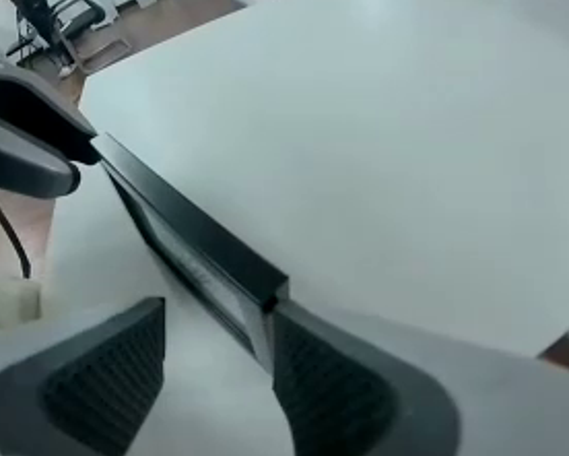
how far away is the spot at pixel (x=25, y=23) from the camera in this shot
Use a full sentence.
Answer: From the look of it, the spot at pixel (x=25, y=23) is 208.6 centimetres from the camera.
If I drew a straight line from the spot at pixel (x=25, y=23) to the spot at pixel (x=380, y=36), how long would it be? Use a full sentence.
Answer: Going straight from the spot at pixel (x=25, y=23) to the spot at pixel (x=380, y=36) covers 380.2 centimetres.
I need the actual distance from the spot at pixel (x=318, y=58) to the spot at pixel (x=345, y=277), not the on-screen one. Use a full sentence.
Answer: Taking depth into account, the spot at pixel (x=318, y=58) and the spot at pixel (x=345, y=277) are 26.3 centimetres apart.
